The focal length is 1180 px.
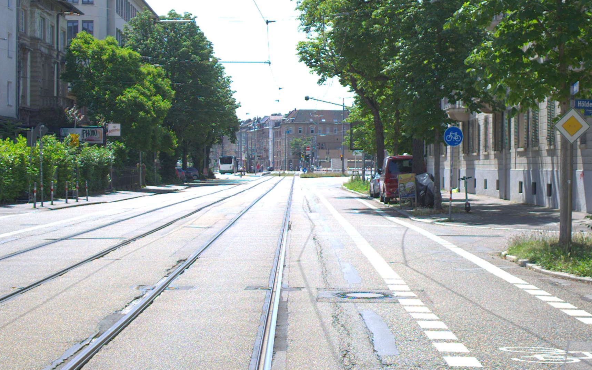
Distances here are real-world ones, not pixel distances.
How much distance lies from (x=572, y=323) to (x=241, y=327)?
11.4 ft

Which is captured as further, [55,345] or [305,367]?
[55,345]

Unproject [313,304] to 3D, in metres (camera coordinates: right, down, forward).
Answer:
(0.20, 1.34, 13.34)

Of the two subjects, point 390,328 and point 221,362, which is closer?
point 221,362

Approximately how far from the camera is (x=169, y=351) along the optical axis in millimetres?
9952

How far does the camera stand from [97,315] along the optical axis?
12.2m

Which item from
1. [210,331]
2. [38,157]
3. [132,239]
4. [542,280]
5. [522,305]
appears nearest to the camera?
[210,331]

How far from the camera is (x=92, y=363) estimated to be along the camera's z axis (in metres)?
9.36

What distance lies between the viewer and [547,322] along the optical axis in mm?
12173

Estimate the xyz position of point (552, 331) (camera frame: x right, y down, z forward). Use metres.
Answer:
(2.48, 1.41, 11.38)

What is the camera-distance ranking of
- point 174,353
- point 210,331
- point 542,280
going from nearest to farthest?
point 174,353 → point 210,331 → point 542,280

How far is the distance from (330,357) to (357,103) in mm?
60788

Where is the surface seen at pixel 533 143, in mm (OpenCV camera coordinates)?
(9266, -1613, 46069)

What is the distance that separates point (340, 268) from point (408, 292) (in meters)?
3.09

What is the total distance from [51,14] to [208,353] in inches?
2833

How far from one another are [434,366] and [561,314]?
3.98 meters

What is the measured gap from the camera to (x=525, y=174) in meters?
46.8

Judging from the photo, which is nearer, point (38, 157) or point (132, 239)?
point (132, 239)

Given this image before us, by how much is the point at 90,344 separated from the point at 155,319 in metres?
1.87

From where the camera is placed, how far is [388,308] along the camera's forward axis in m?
13.0

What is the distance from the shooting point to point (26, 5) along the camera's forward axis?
236 feet

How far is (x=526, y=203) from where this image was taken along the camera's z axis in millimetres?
42209

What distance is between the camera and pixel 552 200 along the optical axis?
41609 millimetres
